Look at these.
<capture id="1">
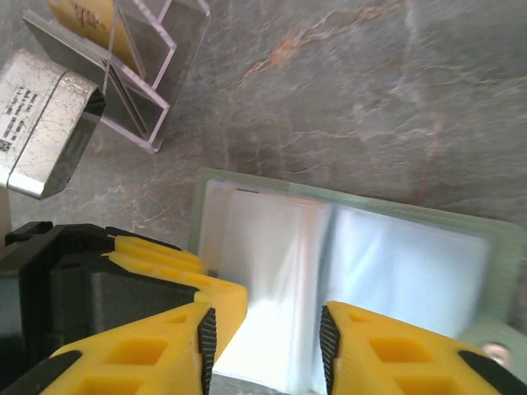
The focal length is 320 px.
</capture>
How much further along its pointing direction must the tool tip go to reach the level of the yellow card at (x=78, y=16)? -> For the fingertips to be even with the yellow card at (x=78, y=16), the arm must advance 147 mm.
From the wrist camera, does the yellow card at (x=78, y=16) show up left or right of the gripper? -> Horizontally, the yellow card at (x=78, y=16) is offset from the gripper to the left.
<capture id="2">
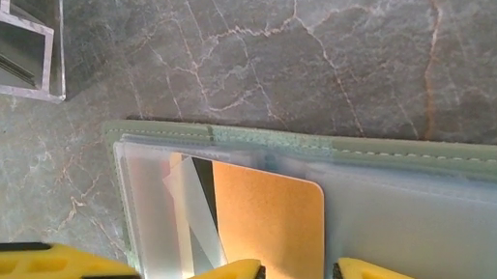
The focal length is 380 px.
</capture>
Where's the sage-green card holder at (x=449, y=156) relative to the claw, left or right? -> The side of the gripper that the sage-green card holder at (x=449, y=156) is on is the right.
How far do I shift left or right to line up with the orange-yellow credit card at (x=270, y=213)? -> The lateral shift required before the jaws line up with the orange-yellow credit card at (x=270, y=213) is 8 mm to the left.
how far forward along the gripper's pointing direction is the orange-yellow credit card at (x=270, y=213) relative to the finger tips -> In the gripper's forward direction, the gap from the tips to the orange-yellow credit card at (x=270, y=213) measures 17 mm.
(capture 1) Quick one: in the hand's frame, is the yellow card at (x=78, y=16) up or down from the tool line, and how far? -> In the end effector frame, the vertical misalignment between the approach axis and the yellow card at (x=78, y=16) is 85 mm up.
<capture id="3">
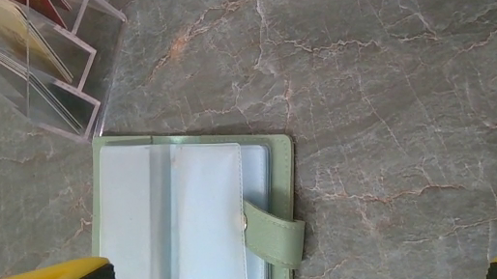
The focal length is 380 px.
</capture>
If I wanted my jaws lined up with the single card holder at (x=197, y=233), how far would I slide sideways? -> Centering the tool tip on the single card holder at (x=197, y=233) calls for a sideways translation of 54 mm to the left.
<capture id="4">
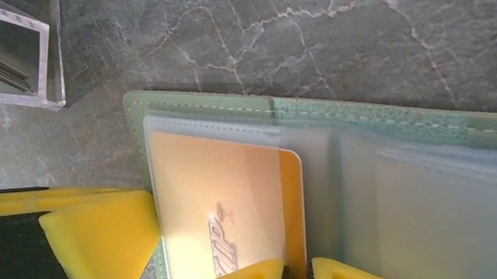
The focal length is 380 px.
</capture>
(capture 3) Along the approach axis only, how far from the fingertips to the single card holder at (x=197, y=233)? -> For the fingertips to be even with the single card holder at (x=197, y=233), the arm must advance 90 mm.
